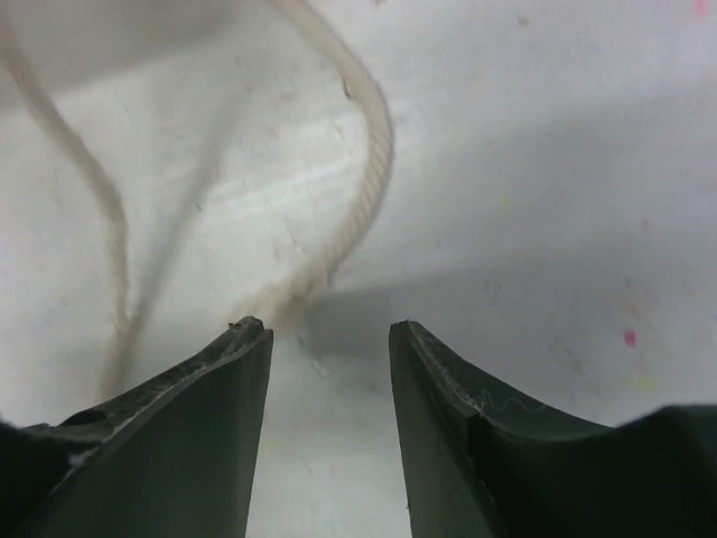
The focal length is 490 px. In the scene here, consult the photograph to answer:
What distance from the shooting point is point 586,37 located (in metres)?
0.141

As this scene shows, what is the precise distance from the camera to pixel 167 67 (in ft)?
0.531

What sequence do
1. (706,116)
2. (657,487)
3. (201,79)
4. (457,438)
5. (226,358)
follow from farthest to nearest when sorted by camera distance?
1. (201,79)
2. (706,116)
3. (226,358)
4. (457,438)
5. (657,487)

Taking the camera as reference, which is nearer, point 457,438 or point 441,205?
point 457,438

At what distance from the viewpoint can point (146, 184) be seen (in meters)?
0.172

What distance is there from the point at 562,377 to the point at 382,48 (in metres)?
0.120

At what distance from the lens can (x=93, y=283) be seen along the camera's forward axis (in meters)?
0.183

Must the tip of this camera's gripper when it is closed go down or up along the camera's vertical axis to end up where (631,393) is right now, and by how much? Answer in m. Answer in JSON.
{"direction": "down", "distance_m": 0.022}

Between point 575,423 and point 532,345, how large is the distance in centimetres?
8.5

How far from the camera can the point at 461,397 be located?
0.084 meters

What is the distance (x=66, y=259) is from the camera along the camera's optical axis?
183 mm

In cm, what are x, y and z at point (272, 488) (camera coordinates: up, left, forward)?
(-8.6, 3.4, 18.8)

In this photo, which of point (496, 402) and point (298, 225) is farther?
point (298, 225)

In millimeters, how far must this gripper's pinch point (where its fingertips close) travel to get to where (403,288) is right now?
31

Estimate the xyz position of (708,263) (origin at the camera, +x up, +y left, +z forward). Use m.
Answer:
(0.001, -0.104, 0.147)

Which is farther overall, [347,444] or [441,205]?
[347,444]

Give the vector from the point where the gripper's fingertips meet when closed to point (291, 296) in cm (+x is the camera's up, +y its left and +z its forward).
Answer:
(0.8, 1.4, 2.2)

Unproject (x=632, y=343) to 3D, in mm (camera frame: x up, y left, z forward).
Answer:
(-23, -86, 155)

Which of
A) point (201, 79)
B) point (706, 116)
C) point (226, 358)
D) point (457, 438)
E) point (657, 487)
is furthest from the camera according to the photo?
point (201, 79)

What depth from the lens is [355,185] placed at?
0.524 ft

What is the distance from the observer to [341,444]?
17.9 cm

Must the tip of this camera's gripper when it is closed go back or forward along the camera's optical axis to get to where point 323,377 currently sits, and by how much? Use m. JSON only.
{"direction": "forward", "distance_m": 0.026}

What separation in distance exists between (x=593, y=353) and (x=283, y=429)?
11.1 centimetres

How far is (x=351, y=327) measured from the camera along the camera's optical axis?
0.170 meters

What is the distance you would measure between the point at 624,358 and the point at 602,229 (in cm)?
4.2

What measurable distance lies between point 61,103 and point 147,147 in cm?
3.7

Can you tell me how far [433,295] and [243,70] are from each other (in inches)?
3.82
